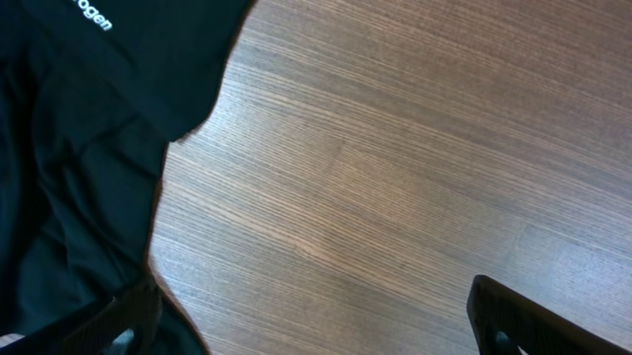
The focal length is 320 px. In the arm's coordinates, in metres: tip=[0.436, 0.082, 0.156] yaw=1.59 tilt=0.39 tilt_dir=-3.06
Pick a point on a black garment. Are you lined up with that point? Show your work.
Black garment: pixel (70, 177)
Spot straight below the gripper: (320, 205)
Error right in the picture ~ -0.193 m
Error up in the picture ~ 0.021 m
Picture right, in the arm's axes = (cos(yaw), sin(yaw)) = (cos(1.59), sin(1.59)) = (-0.019, 1.000)
Picture up, in the arm's axes = (-sin(yaw), cos(yaw)) = (-1.000, -0.019)
Move = error right * picture right + error up * picture up = -0.193 * (-0.019, 1.000) + 0.021 * (-1.000, -0.019) = (-0.017, -0.193) m
Goal = tip + move = (0.436, 0.082) + (-0.017, -0.193) = (0.419, -0.111) m
Length of the move = sqrt((-0.017)**2 + (-0.193)**2) = 0.194 m
Lined up (within 0.02 m)? 0.194 >= 0.02, so no
